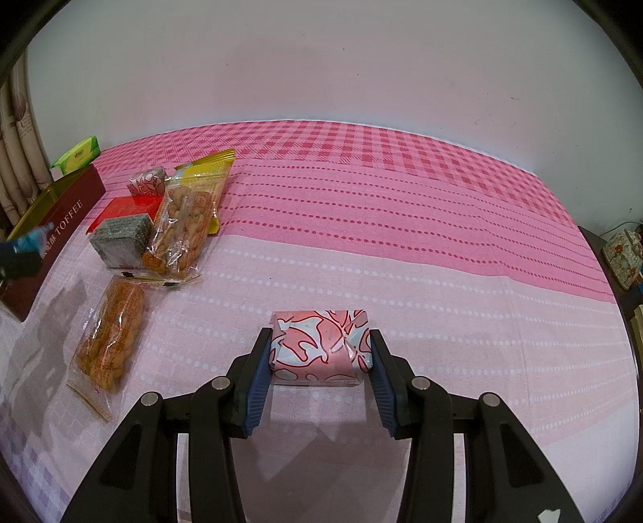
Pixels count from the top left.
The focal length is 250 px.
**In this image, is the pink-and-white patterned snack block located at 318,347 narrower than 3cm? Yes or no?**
no

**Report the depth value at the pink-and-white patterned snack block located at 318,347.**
10cm

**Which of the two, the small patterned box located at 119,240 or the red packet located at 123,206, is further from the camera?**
the red packet

